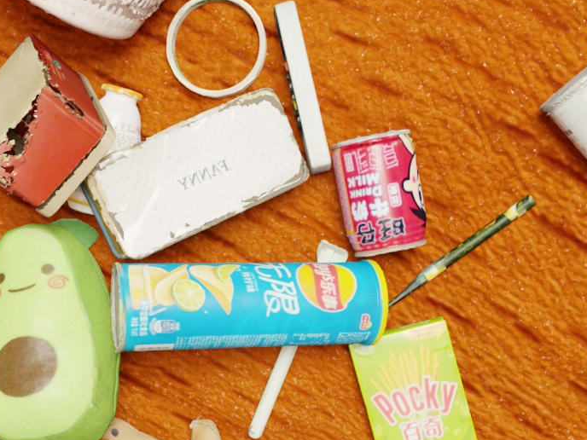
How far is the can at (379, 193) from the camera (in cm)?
63.9
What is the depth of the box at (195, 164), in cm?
62.9
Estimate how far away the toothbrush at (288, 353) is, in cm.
69.0
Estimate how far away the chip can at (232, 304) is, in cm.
61.8
